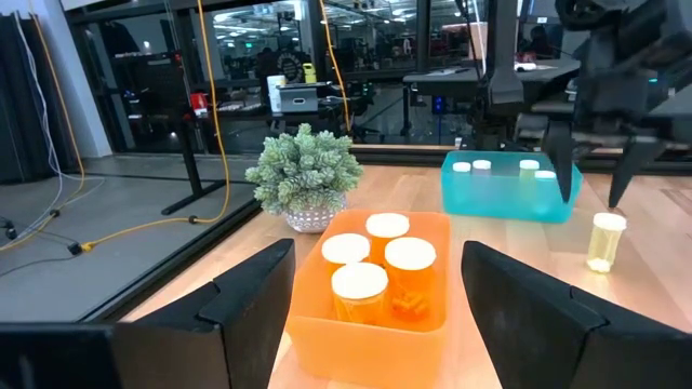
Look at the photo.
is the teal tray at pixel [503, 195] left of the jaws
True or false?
False
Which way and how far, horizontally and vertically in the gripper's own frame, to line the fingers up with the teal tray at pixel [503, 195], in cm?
Right: 20.2 cm; down: 10.6 cm
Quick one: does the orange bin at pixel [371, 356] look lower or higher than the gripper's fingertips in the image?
Lower
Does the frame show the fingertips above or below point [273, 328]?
Above
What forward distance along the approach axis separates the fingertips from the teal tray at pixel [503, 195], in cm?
36.1 cm
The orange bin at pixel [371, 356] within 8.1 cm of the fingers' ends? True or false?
False
